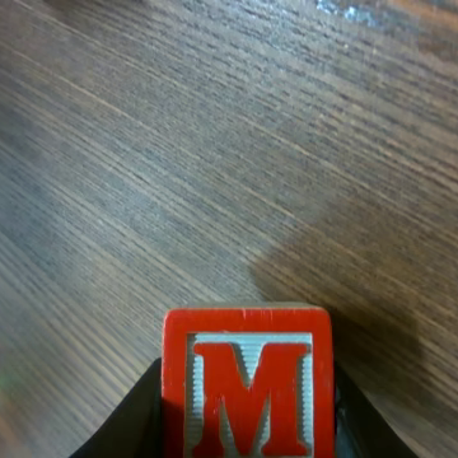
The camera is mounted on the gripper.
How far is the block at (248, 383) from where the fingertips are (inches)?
0.9 inches
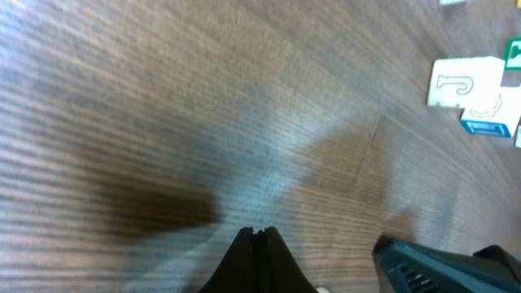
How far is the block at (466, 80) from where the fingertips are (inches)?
6.2 inches
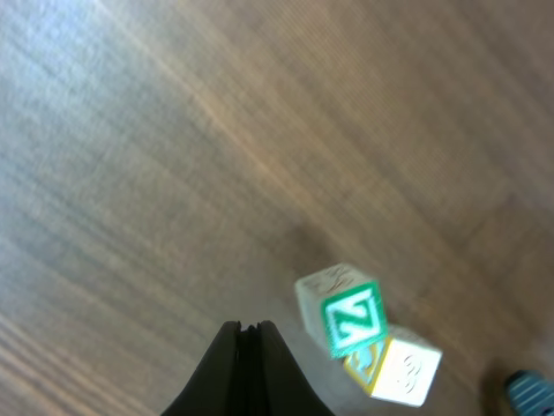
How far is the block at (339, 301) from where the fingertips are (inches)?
3.2 inches
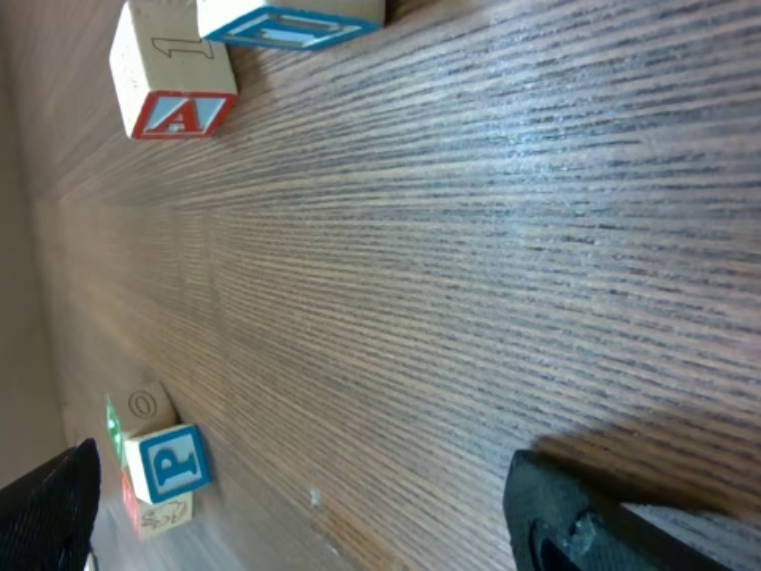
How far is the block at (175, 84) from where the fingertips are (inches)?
4.5 inches
